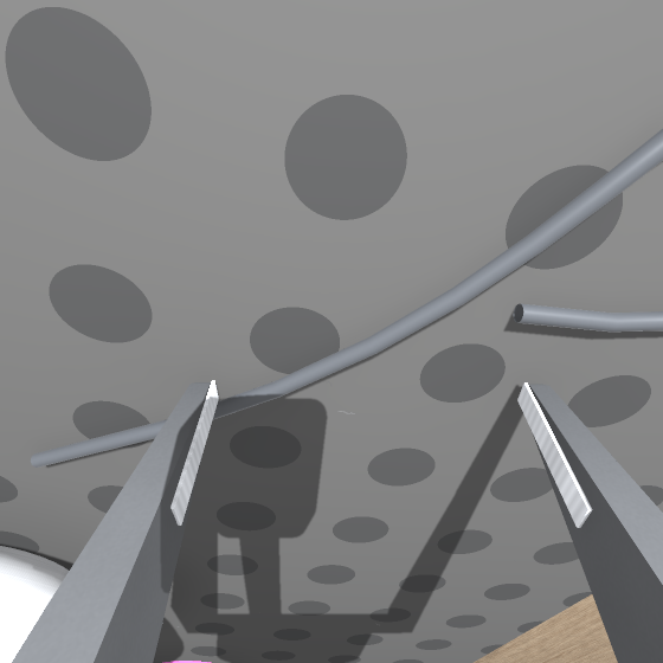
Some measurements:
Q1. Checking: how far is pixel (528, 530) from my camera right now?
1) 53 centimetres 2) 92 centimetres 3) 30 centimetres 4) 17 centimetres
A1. 4)

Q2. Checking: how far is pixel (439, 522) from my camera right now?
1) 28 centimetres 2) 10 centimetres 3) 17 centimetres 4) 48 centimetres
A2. 3)

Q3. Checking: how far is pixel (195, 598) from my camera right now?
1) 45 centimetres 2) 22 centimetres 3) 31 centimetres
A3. 2)

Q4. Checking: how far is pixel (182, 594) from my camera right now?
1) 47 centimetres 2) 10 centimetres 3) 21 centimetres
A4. 3)

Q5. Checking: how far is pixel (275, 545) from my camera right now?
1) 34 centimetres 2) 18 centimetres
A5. 2)

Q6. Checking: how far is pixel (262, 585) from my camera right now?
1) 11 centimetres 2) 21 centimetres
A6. 2)

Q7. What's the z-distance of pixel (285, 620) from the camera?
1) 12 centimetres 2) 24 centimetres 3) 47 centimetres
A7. 2)

